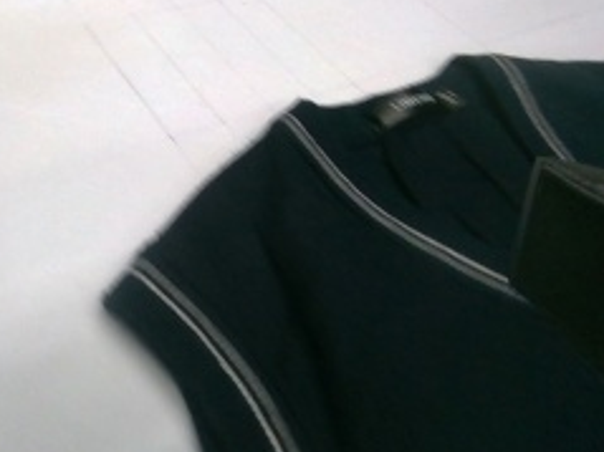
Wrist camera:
Kindly provide the distance between the dark sleeveless sweater located at (435, 337) and the small dark neck label located at (413, 104). No need to be exact. Use a full sentence.
Between the dark sleeveless sweater located at (435, 337) and the small dark neck label located at (413, 104), the distance is 0.14 m.
Is the spot at (259, 286) further away from the camera than the spot at (276, 16)? Answer yes or no.
no
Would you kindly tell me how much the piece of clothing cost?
I can't tell from the photo.
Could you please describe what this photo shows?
A dark, sleeveless V-neck garment with pale striped trim along its neckline and armhole lies on a whitish surface with faint lines. A small label is visible inside the back of the neck, though its text is too blurry to read. A dark, angular object juts in from the right edge, probably part of the gripper.
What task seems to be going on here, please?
A gripper appears to be handling or about to handle a garment laid out on a flat surface, perhaps to fold or pick it up.
How far back from the lens is the small dark neck label located at (413, 104)? No need to be exact. Use a full sentence.
The camera's distance to the small dark neck label located at (413, 104) comes out to 0.32 m.
